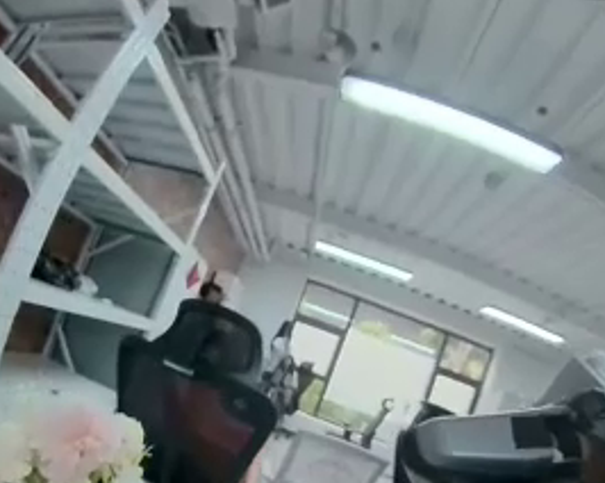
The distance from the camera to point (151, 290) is 166 cm.
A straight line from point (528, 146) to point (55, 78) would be 223 cm long.
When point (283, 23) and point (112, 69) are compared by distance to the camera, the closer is point (112, 69).
